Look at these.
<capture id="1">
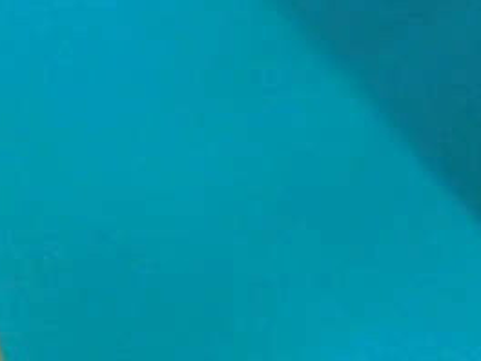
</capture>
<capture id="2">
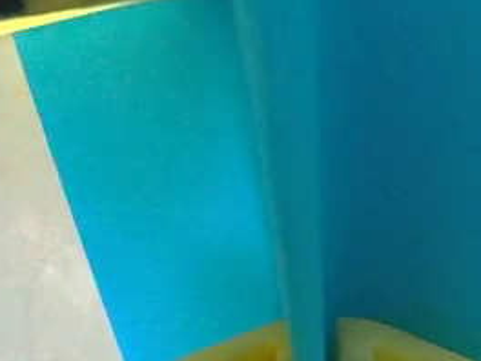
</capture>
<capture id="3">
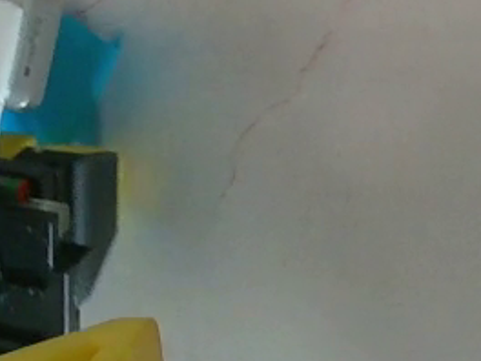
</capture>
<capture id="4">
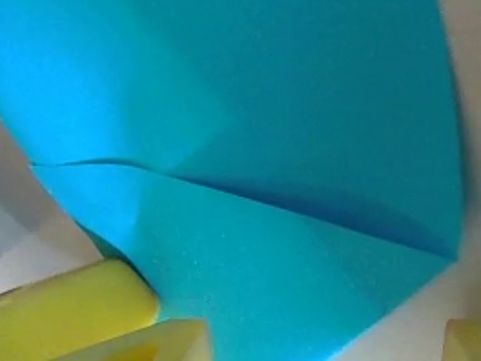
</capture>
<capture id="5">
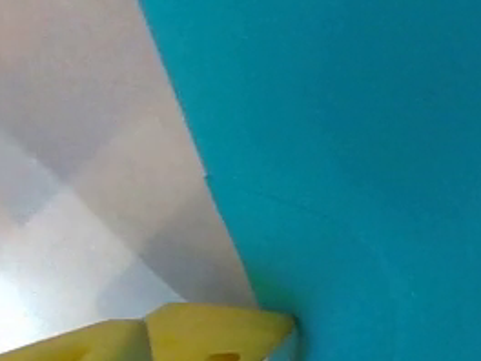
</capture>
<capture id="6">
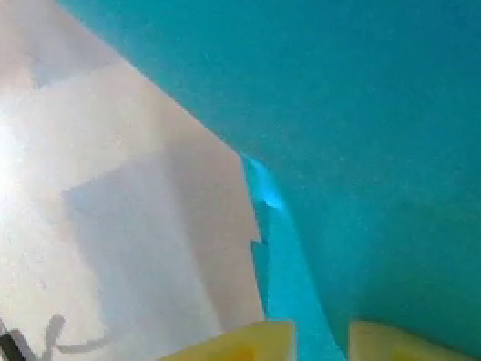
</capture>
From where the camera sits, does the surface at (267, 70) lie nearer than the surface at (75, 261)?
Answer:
yes
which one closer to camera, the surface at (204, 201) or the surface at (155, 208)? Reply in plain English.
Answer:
The surface at (204, 201) is the nearer one.
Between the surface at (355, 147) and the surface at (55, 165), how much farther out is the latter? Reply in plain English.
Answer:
Looks like 6.0 inches.
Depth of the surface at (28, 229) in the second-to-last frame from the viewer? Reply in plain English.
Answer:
Around 10.1 inches.
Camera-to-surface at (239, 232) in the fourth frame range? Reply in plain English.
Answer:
Depth: 4.7 inches.
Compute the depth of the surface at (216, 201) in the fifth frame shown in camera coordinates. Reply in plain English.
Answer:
Close to 5.9 inches.
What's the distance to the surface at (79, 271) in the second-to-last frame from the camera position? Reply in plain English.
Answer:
Somewhere near 10.0 inches.
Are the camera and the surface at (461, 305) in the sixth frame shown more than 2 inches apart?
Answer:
yes
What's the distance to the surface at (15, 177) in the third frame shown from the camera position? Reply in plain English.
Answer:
Depth: 9.5 inches.
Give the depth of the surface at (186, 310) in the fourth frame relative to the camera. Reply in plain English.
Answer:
Roughly 5.9 inches from the viewpoint.
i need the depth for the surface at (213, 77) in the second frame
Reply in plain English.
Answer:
3.8 inches from the camera.
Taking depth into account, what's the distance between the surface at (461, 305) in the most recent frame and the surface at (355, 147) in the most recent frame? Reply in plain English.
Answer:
That's roughly 0.8 inches.
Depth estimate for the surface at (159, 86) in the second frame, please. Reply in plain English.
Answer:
Depth: 3.9 inches.
